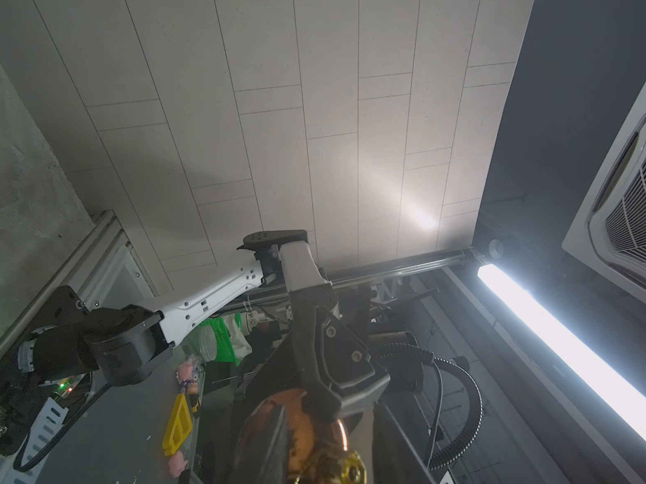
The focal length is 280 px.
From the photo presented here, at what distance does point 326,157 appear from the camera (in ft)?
2.087

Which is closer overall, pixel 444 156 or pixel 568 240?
pixel 444 156

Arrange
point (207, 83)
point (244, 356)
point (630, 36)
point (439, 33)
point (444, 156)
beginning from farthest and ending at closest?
point (630, 36), point (244, 356), point (444, 156), point (439, 33), point (207, 83)

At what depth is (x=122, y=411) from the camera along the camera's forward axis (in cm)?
49.3

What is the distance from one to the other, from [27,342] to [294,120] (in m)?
0.515

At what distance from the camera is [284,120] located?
1.892ft

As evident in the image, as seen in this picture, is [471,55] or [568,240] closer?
[471,55]

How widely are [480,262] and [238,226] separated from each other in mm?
703

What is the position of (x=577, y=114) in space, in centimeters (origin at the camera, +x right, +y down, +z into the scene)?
(173.1, -80.9, 186.4)

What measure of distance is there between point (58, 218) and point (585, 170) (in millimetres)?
2662

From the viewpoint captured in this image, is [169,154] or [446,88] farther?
[446,88]

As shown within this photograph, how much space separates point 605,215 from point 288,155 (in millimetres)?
1937

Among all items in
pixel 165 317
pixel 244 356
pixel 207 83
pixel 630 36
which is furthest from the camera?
pixel 630 36

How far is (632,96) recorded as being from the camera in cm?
157.7

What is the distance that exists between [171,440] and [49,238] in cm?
46.4

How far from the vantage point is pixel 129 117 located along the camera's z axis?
516 mm

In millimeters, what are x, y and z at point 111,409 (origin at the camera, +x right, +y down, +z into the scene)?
(-357, 266, 468)

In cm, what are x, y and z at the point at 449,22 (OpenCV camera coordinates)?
(24.9, -40.1, 55.4)

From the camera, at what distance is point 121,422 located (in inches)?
19.07

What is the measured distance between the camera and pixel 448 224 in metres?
0.827

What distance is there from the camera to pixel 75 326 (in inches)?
13.81

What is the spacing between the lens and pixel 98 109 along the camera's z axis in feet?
1.638

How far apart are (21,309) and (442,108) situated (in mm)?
798
